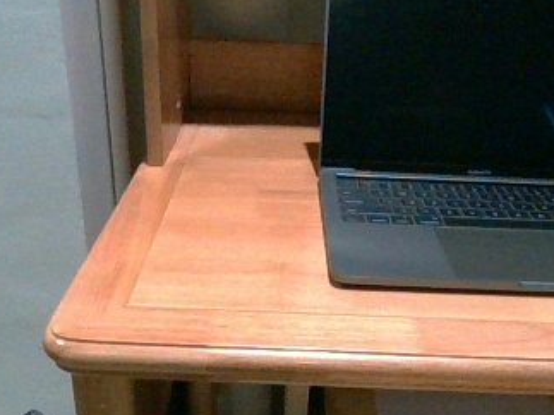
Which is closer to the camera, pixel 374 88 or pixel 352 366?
pixel 352 366

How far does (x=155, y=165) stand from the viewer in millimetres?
644

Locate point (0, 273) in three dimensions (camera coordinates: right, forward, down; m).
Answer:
(-0.286, 0.705, 0.069)

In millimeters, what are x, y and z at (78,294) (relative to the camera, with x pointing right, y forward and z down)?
(-125, 429, 55)

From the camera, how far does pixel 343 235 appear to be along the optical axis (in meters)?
0.496

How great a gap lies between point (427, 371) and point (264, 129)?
0.450 meters

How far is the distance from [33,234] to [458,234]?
1.384 feet

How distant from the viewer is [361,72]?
631 millimetres

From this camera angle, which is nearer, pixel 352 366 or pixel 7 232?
pixel 352 366

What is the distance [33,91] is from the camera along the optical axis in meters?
0.640

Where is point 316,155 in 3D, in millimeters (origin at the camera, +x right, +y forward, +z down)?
(39, 690, -50)

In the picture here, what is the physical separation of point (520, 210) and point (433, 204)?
2.73 inches

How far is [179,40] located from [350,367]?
1.548ft

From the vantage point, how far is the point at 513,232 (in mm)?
511

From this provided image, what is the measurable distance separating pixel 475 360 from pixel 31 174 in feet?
1.564

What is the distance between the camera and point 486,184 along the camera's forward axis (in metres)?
0.603

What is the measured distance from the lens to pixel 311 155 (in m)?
0.687

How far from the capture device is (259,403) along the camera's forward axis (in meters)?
1.032

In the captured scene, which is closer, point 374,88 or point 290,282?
point 290,282

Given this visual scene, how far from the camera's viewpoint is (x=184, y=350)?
1.221ft

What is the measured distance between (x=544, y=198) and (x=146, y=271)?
33.7 centimetres
